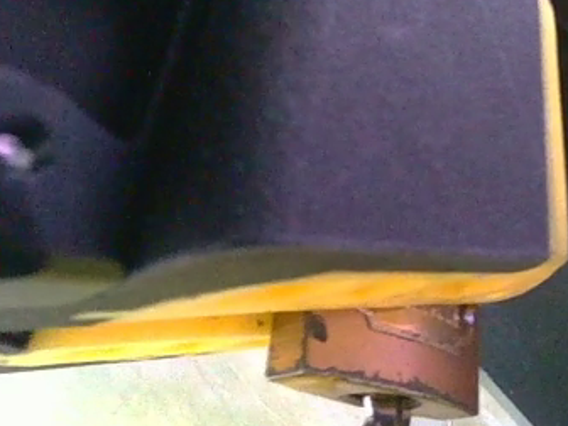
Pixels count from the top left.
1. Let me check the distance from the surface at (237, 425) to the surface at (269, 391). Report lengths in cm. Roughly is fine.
1 cm.
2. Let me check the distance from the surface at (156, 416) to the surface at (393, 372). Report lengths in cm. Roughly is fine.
7 cm.
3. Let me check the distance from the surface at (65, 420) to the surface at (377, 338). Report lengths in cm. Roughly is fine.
7 cm.
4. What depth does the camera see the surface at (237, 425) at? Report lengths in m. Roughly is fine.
0.13 m.
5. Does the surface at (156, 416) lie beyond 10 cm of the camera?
Yes.
